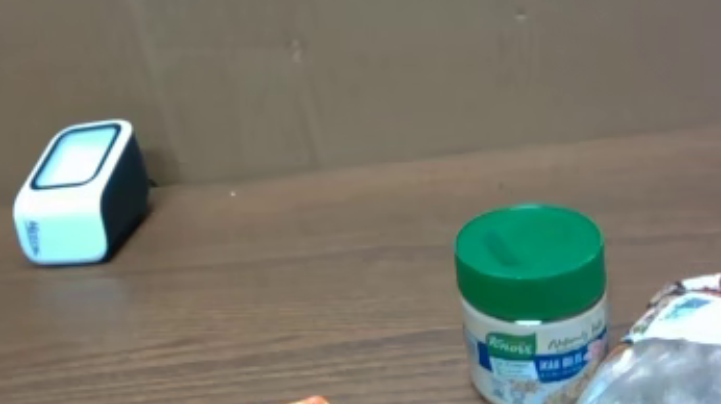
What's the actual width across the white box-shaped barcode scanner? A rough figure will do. 118mm
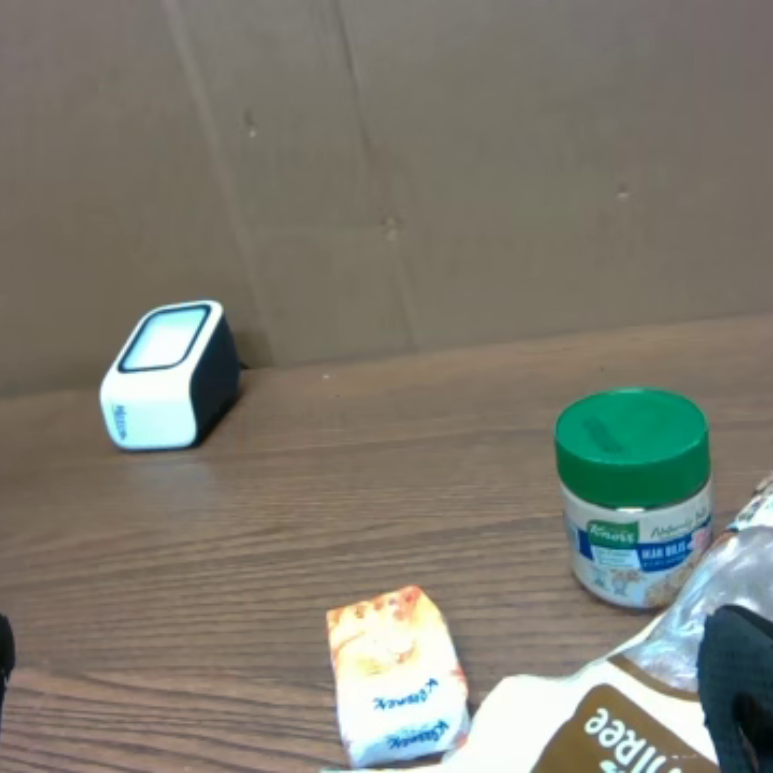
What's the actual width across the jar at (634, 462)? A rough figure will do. 60mm
